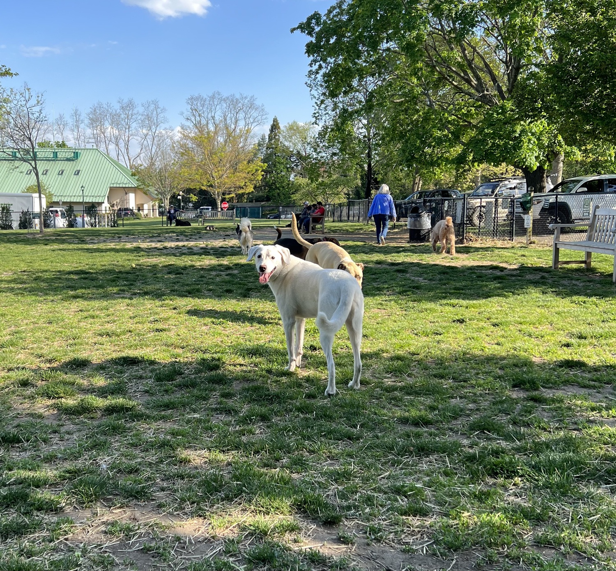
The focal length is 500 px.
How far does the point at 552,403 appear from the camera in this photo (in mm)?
3900

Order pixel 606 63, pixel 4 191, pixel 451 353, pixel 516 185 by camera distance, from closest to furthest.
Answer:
pixel 451 353, pixel 606 63, pixel 516 185, pixel 4 191

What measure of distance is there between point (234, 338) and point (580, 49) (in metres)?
10.6

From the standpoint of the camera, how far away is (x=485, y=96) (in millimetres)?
18562

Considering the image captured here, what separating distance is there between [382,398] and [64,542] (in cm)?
254

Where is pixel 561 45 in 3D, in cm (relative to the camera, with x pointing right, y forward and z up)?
(668, 1306, 632)

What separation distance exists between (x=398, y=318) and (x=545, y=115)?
496 inches

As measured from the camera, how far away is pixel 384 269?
11.1 meters

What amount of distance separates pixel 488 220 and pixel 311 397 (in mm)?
15565

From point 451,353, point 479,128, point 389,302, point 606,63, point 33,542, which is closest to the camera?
point 33,542

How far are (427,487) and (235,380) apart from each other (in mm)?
2293

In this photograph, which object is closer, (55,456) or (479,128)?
(55,456)

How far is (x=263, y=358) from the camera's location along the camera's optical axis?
5.20m

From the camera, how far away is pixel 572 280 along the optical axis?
9.18 meters

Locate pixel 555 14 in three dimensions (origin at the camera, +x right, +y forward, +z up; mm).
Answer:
(7757, 15523, 8484)

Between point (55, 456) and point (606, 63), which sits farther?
point (606, 63)

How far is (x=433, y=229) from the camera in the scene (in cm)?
1447

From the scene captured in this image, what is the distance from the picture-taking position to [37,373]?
15.6 feet

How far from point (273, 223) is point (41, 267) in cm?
2498

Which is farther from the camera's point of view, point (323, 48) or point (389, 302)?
point (323, 48)

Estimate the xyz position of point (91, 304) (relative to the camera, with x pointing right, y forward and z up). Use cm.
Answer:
(-347, 795, -30)

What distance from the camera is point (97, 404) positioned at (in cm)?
401

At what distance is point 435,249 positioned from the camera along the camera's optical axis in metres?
14.2
